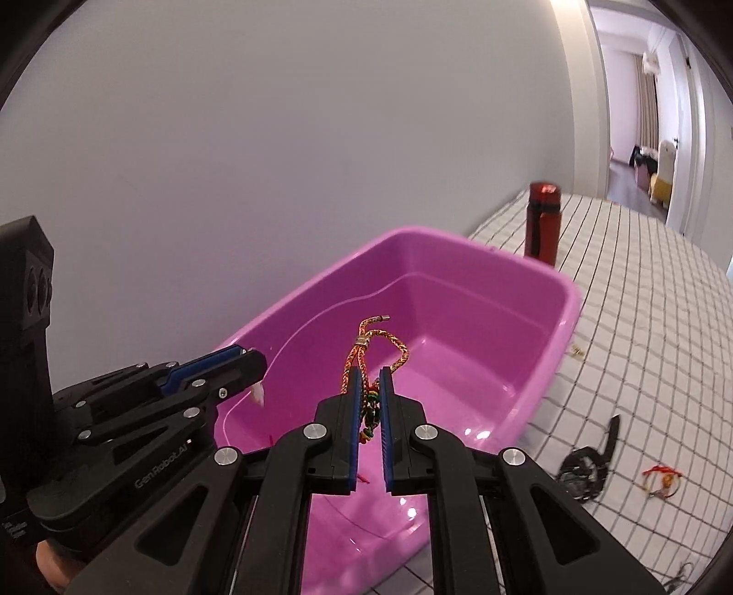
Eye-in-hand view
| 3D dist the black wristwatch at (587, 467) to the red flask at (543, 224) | 40.4 cm |
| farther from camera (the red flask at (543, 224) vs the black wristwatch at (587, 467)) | the red flask |
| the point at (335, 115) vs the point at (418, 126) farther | the point at (418, 126) |
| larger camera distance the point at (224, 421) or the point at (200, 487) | the point at (224, 421) |
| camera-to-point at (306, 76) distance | 26.9 cm |
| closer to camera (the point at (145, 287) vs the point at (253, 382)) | the point at (253, 382) |
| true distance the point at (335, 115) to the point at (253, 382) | 36.6 cm |
